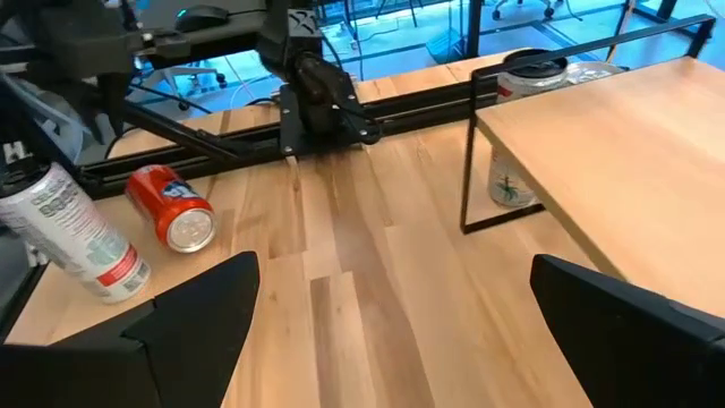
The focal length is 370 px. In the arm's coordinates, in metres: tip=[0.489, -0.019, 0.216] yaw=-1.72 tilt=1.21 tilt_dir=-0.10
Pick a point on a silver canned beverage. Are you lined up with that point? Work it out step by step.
Silver canned beverage: at (532, 79)
Going straight down, the gripper lands: below the picture
Error right in the picture ~ 0.119 m
Error up in the picture ~ 0.231 m
Picture right, in the arm's axes = (cos(yaw), sin(yaw)) = (cos(-1.72), sin(-1.72)) = (-0.149, -0.989)
Picture up, in the arm's axes = (-sin(yaw), cos(yaw)) = (0.989, -0.149)
Move = error right * picture right + error up * picture up = 0.119 * (-0.149, -0.989) + 0.231 * (0.989, -0.149) = (0.211, -0.152) m
New position = tip + move = (0.489, -0.019) + (0.211, -0.152) = (0.700, -0.171) m
Distance to move = sqrt(0.211**2 + (-0.152)**2) = 0.260 m
Lined up (within 0.02 m)? 0.260 >= 0.02, so no
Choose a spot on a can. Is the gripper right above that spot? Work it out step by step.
Can: at (164, 198)
Going straight down, the gripper lands: below the picture
Error right in the picture ~ -0.257 m
Error up in the picture ~ 0.232 m
Picture right, in the arm's axes = (cos(yaw), sin(yaw)) = (cos(-1.72), sin(-1.72)) = (-0.149, -0.989)
Picture up, in the arm's axes = (-sin(yaw), cos(yaw)) = (0.989, -0.149)
Move = error right * picture right + error up * picture up = -0.257 * (-0.149, -0.989) + 0.232 * (0.989, -0.149) = (0.268, 0.220) m
New position = tip + move = (0.489, -0.019) + (0.268, 0.220) = (0.757, 0.201) m
Distance to move = sqrt(0.268**2 + 0.220**2) = 0.347 m
Lined up (within 0.02 m)? 0.347 >= 0.02, so no
